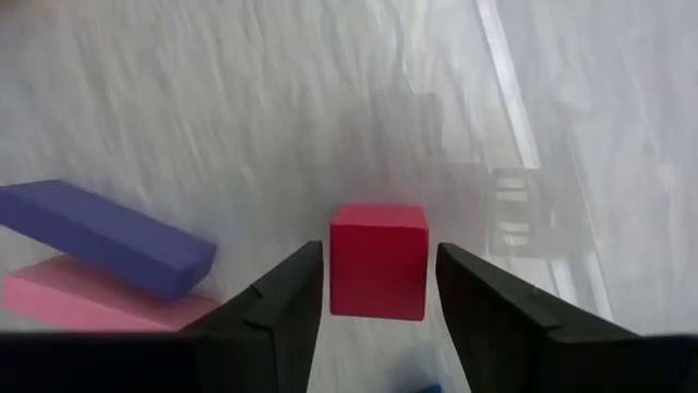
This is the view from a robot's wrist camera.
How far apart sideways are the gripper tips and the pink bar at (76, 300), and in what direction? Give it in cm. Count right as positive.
-11.2
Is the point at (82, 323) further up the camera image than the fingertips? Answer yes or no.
no
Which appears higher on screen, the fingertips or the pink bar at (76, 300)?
the fingertips
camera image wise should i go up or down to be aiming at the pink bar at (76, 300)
down
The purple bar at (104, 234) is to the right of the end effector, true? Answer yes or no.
no
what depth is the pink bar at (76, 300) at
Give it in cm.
13.1
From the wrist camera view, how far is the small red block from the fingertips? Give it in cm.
0.7
